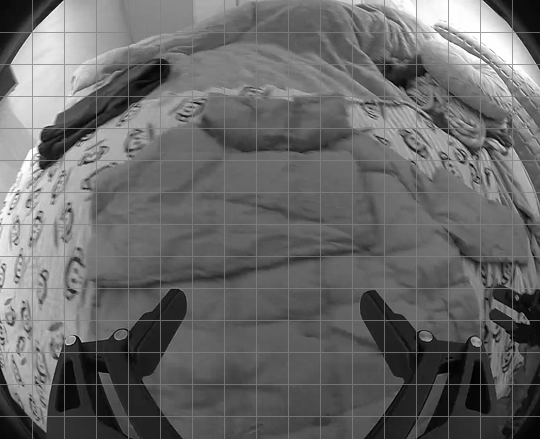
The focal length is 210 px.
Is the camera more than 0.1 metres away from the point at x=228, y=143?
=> Yes.
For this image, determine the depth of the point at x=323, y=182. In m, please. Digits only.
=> 0.24
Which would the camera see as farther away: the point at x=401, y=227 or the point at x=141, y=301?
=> point at x=401, y=227
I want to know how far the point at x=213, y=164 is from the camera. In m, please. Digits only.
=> 0.24
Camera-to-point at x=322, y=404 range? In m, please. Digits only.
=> 0.14
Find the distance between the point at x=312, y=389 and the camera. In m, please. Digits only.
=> 0.15
